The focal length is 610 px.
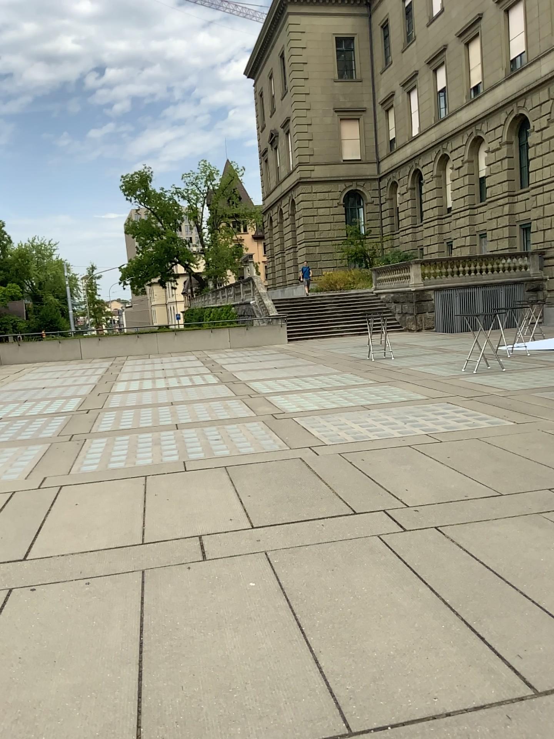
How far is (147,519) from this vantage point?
444 centimetres

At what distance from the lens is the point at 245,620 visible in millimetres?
2973

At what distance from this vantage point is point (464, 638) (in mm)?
2715

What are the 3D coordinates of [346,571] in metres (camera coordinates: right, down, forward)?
(0.38, 1.15, 3.45)

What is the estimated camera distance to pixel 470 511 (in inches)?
168

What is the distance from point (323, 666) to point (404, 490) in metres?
2.36

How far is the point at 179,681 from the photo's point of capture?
2529 mm

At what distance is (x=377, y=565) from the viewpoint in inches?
138

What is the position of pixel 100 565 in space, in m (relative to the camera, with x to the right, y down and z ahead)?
(-1.08, 1.20, 3.73)

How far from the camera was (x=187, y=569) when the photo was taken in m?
3.61

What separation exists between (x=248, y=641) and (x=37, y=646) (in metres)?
0.99

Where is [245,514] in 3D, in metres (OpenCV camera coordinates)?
(-0.24, 1.06, 4.45)

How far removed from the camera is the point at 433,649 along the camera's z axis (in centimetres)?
264

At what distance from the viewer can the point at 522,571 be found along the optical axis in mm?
3330
